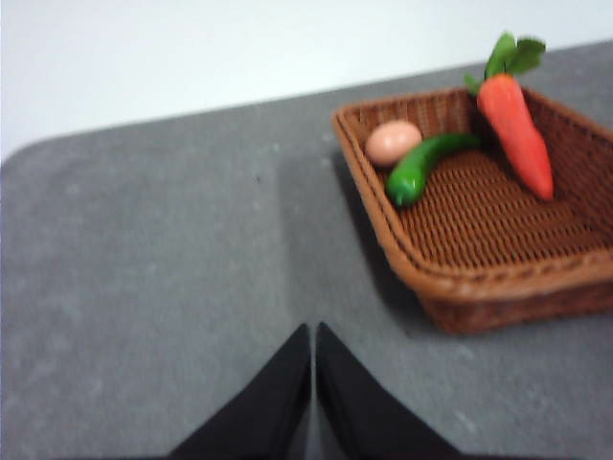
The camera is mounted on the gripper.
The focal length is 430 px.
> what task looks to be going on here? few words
Probably picking or placing toy food
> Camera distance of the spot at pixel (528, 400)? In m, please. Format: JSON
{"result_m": 0.227}
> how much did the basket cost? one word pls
Unknown
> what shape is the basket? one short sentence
It's roughly rectangular with rounded corners and raised sides.
